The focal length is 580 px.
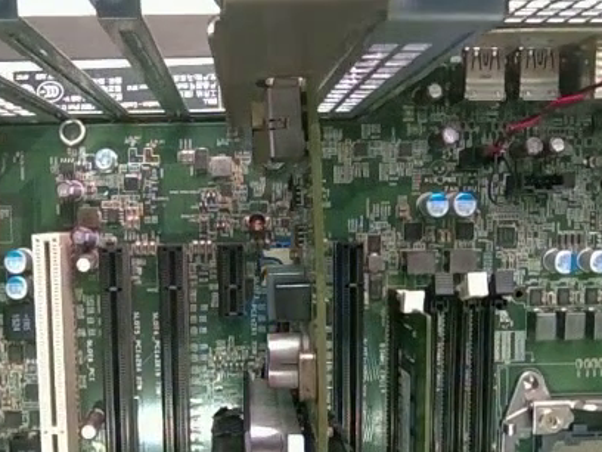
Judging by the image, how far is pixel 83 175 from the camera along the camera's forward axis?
19.8 cm

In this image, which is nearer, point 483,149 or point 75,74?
point 75,74

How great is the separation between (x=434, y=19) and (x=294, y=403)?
0.082m

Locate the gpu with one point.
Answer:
[312,333]

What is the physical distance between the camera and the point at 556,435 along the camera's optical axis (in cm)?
21.7

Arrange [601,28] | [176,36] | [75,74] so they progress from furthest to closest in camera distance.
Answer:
[601,28]
[75,74]
[176,36]

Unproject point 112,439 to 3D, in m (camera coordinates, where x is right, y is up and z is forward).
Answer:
(-0.067, -0.076, 0.198)

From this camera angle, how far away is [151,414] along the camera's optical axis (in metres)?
0.201

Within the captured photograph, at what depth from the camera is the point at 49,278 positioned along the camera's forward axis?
0.186 m

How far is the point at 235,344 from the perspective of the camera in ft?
0.673

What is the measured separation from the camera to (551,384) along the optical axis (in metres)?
0.219

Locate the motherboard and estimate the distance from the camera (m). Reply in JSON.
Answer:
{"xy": [540, 188], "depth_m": 0.207}

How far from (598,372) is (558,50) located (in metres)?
0.115

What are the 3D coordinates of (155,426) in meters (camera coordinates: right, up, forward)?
(-0.052, -0.072, 0.201)

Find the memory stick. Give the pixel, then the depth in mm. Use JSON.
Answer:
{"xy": [410, 378], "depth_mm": 192}

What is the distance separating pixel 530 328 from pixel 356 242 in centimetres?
7.2

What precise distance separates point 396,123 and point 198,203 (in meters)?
0.075

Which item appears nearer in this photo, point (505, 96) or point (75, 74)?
point (75, 74)

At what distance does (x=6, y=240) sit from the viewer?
19.4 centimetres

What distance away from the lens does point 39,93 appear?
0.506ft
